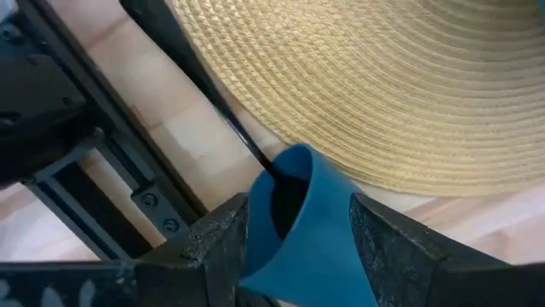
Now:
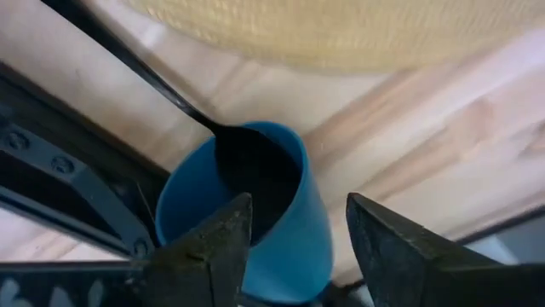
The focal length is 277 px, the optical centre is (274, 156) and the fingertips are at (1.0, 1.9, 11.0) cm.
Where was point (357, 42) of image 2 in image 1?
[410, 174]
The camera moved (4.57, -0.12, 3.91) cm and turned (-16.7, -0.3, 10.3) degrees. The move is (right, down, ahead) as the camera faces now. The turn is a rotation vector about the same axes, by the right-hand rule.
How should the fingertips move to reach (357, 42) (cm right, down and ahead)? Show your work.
In image 1: (410, 174)
Lens distortion: small
With the camera's turn undone = (410, 174) rotated by (16.7, 0.3, -10.3) degrees = (411, 66)
Shift in x = 411 − 357 = 54 px
Pixels from centre = 411 − 274 = 137 px
Depth = (focal length × move right − pixels from centre × move ahead) / shift = (277 × 4.57 − 137 × 3.91) / 54 = (1265.89 − 535.67) / 54 = 730.22 / 54 = 13.5 cm
Right of the camera = (x − centre x) × depth / focal length = (357 − 274) × 13.5 / 277 = 4.0 cm
Down from the camera = (y − centre y) × depth / focal length = (42 − 156) × 13.5 / 277 = -5.6 cm
Offset = (right, down, depth) − fingertips = (4.0, -5.6, 13.5) − (1.0, 1.9, 11.0) = (3.0, -7.5, 2.5) cm
Between the fingers? no
